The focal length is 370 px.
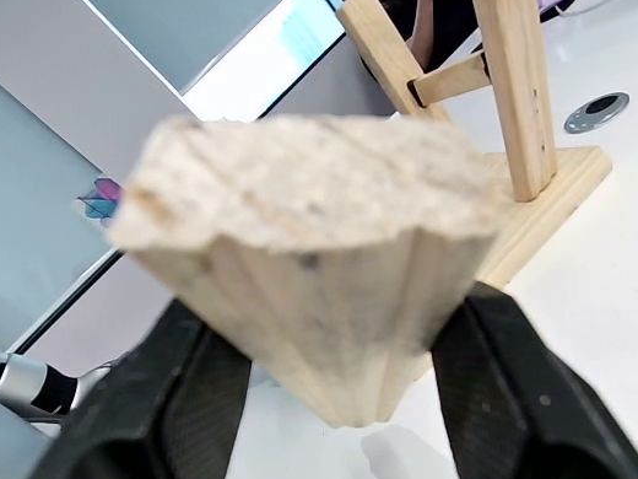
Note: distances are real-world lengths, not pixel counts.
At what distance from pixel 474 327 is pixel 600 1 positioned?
0.76 meters

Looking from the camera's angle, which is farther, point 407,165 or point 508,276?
point 508,276

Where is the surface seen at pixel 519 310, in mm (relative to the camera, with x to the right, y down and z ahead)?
(36, 13, 66)

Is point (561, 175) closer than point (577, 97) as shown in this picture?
Yes

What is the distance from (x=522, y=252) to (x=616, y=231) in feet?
0.20

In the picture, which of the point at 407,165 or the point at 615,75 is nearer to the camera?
the point at 407,165

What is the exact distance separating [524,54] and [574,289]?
162 mm

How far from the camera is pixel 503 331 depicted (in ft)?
0.20

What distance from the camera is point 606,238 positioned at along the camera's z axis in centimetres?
26.6

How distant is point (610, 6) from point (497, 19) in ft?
1.61

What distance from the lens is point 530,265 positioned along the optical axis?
11.67 inches

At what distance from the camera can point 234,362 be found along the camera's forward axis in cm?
7.4

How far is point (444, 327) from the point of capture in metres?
0.08

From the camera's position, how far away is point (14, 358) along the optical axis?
42.1cm

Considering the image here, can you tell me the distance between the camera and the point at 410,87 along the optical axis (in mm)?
361

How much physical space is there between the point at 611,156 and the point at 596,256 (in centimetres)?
12.0

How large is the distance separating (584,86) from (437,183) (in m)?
0.51

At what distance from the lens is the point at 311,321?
0.06 metres

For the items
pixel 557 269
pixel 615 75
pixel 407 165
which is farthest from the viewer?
pixel 615 75

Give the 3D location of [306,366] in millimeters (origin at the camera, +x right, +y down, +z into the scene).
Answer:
(-3, 28, 80)

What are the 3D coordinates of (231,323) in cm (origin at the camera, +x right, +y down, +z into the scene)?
(-1.5, 1.5, 6.4)

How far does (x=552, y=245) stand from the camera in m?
0.30

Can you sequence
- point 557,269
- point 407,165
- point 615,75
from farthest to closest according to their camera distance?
point 615,75 → point 557,269 → point 407,165
